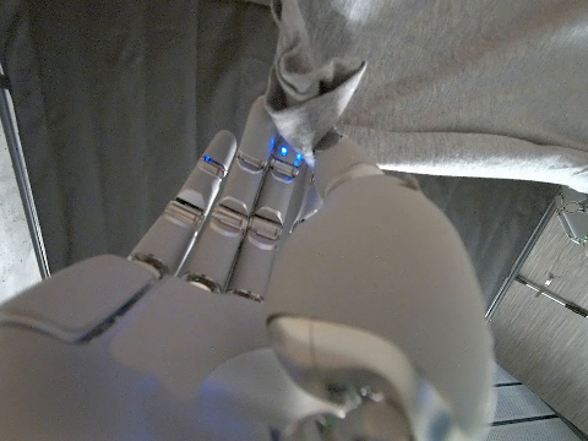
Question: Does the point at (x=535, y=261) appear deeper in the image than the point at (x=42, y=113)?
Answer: yep

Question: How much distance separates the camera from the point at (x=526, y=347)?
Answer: It's about 1.76m away.

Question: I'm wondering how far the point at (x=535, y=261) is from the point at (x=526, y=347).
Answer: Somewhere around 0.49m.

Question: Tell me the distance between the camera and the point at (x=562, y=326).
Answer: It's about 1.63m away.

